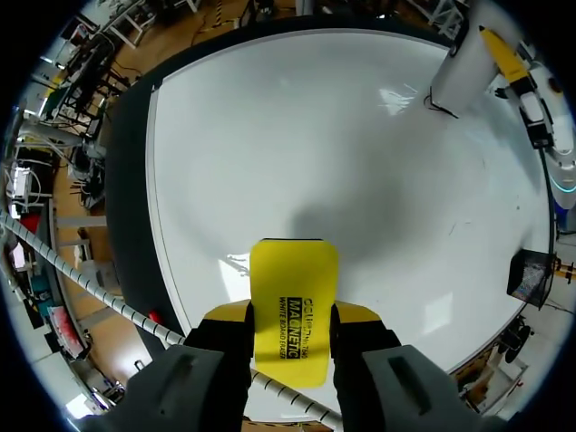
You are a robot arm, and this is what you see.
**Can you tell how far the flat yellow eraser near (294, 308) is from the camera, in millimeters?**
About 92 millimeters from the camera.

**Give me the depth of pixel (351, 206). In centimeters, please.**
17.2 centimeters, roughly.

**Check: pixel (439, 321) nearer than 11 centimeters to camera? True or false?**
False.

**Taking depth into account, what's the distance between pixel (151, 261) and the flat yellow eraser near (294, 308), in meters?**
About 0.206 meters apart.

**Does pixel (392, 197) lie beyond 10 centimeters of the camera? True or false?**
True.

